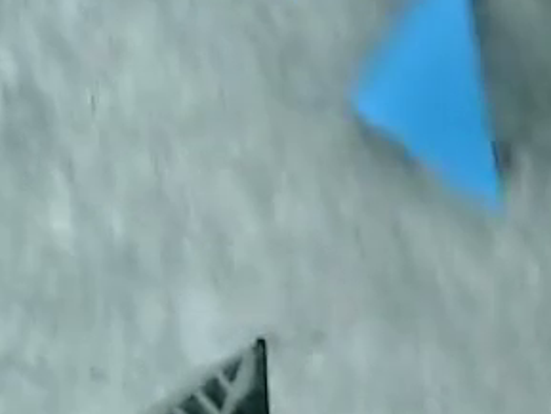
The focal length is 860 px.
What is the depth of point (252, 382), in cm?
11.6
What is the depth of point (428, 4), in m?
0.178
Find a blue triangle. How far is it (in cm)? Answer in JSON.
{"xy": [439, 86], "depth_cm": 18.2}
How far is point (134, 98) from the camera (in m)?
0.189
